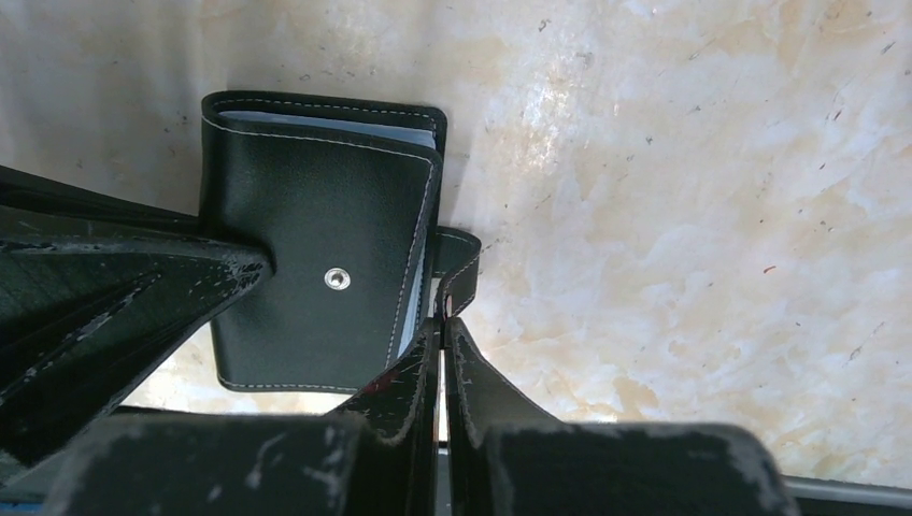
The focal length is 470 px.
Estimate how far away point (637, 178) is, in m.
0.170
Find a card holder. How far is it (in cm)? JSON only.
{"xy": [321, 163], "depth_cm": 13.8}
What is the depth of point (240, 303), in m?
0.160
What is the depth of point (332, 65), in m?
0.145
